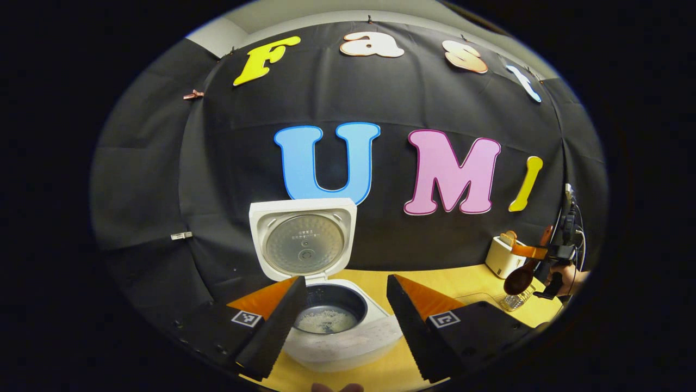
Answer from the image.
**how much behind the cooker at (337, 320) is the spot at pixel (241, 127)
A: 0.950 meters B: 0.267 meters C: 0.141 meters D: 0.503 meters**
C

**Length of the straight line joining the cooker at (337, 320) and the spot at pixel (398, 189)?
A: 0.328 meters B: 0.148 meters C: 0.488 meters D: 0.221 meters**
C

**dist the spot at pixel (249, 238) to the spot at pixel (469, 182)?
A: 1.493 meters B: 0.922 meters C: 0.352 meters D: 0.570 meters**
B

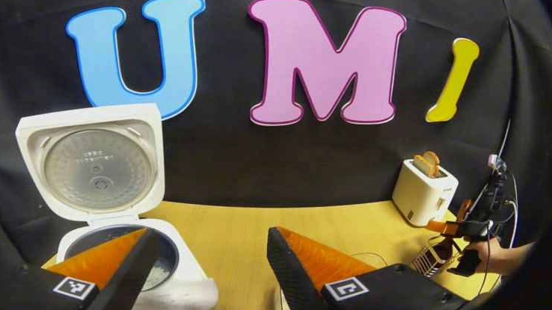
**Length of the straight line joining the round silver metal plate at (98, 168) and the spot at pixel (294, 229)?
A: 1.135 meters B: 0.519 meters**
B

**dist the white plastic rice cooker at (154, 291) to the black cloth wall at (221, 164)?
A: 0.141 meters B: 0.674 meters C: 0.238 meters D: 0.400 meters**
D

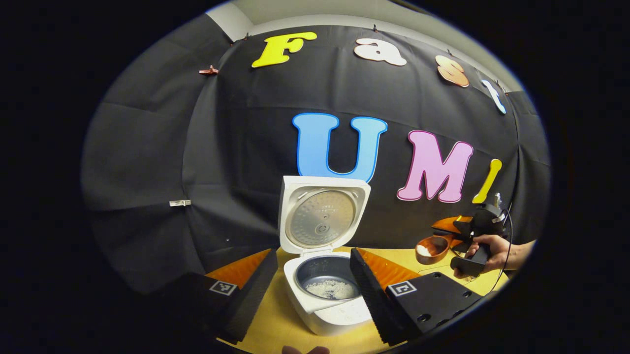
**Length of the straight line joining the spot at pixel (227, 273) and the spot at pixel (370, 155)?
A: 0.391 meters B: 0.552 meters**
B

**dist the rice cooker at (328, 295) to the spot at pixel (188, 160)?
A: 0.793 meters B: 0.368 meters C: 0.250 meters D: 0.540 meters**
A

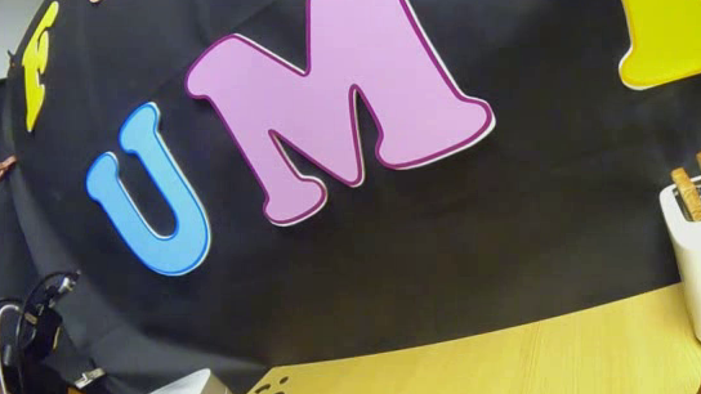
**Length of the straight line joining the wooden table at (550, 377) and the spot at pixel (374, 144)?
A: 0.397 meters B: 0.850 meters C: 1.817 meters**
A

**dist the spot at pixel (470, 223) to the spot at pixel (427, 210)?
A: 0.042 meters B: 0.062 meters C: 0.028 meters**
B

